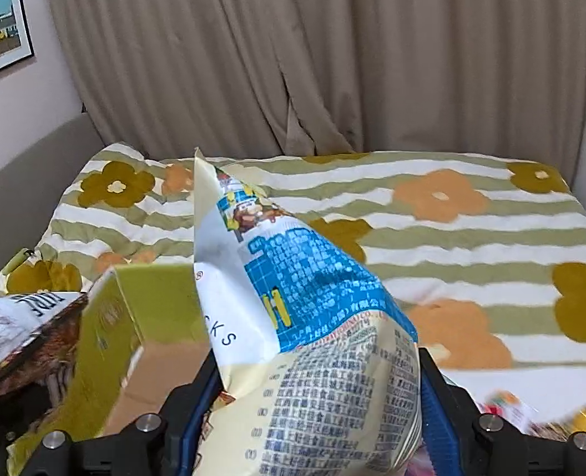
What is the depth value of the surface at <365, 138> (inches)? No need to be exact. 51 in
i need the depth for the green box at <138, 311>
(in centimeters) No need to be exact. 42 cm
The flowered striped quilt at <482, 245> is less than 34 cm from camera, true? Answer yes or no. No
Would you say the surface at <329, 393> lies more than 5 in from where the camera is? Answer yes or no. No
